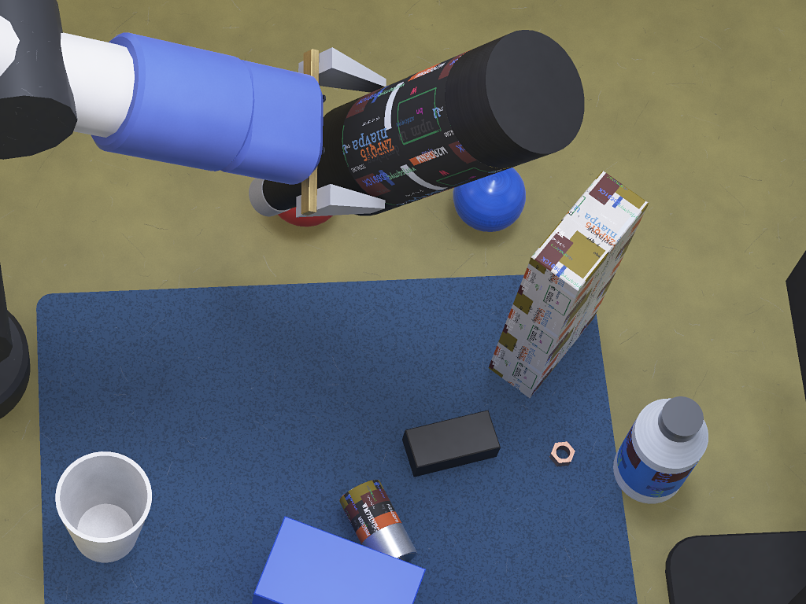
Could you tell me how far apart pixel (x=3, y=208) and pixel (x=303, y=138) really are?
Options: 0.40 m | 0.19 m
0.40 m

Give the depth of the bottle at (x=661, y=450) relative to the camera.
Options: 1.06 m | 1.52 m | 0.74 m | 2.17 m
1.52 m

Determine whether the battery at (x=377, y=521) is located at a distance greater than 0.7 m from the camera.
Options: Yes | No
Yes

